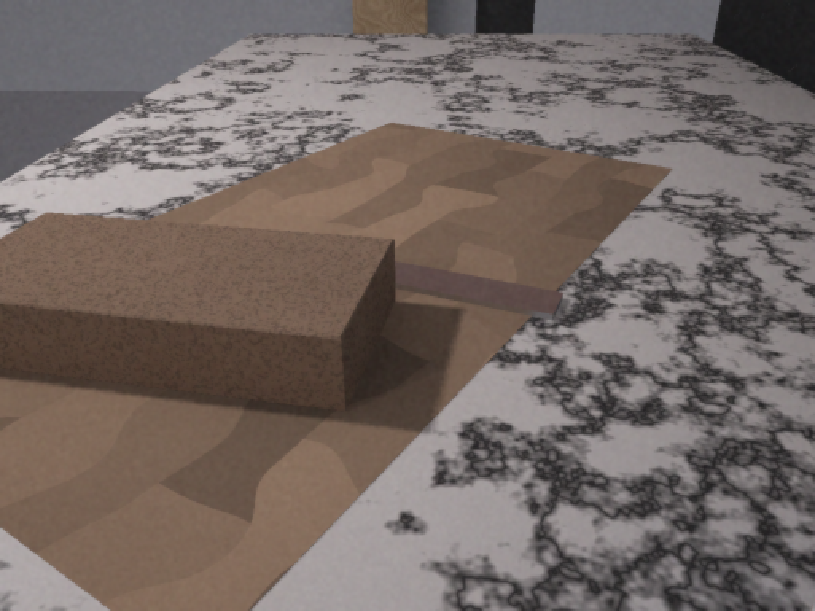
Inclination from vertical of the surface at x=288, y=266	90°
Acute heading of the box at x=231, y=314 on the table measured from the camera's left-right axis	12°
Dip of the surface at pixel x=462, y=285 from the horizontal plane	0°
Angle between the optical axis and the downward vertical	60°
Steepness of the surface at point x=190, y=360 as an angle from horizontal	90°
